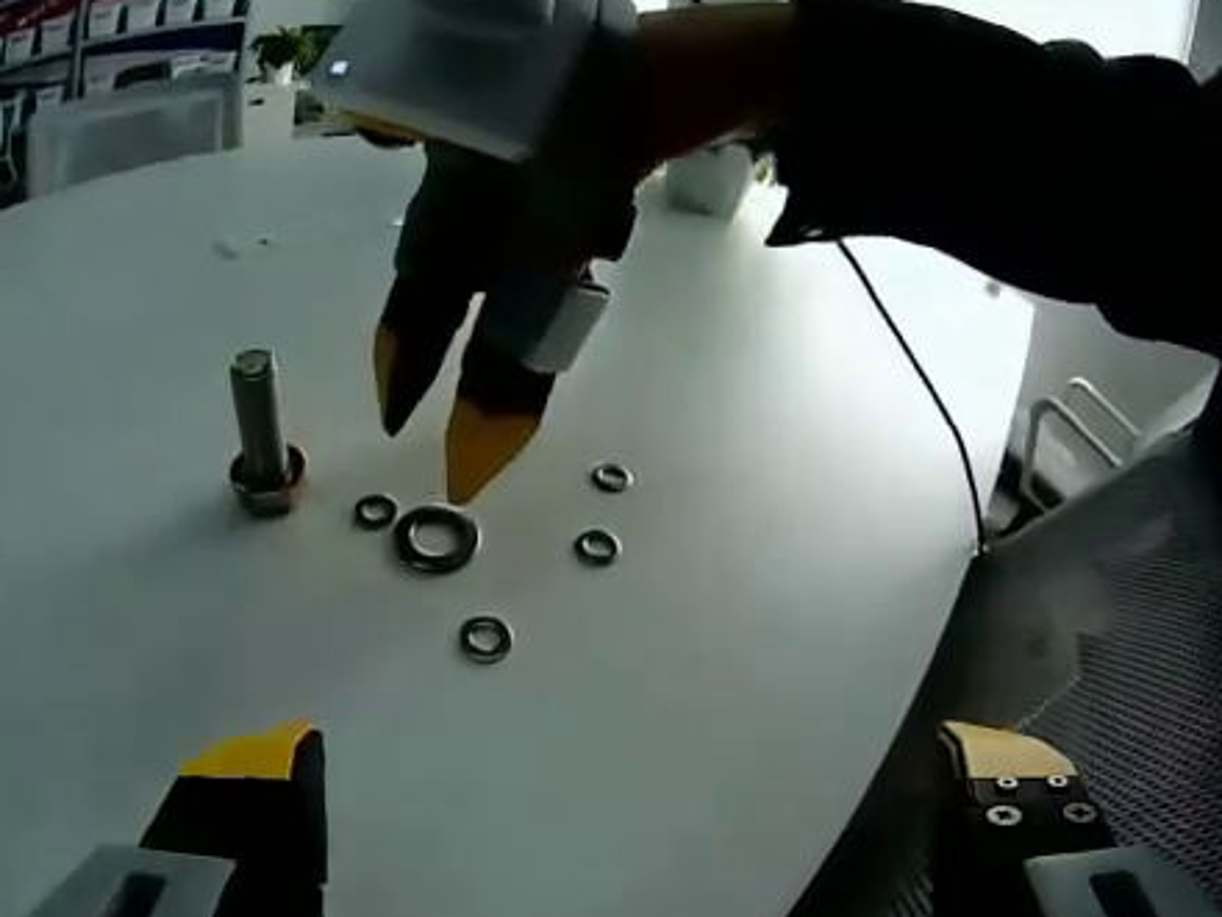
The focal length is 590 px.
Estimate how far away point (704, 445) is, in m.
0.341
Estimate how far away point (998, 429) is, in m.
0.530
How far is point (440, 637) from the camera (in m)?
0.199
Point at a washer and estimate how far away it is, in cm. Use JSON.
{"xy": [415, 554], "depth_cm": 22.3}
